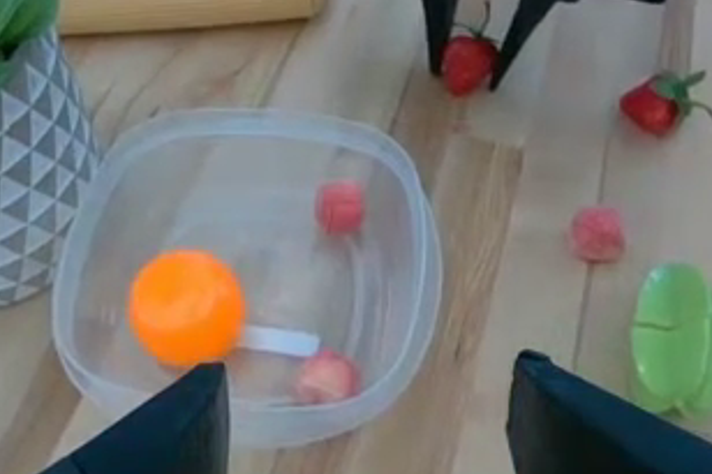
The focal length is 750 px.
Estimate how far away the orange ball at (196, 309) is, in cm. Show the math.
Real size ~ 5.2 cm
Edge pixels: (128, 309), (243, 309)
Size in the image = 243 - 128 = 115 px
Depth = focal length * real size / size in the image = 750 * 5.2 / 115 = 33.9 cm
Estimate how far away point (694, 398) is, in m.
0.318
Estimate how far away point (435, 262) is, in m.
0.346
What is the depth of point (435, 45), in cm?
45.3
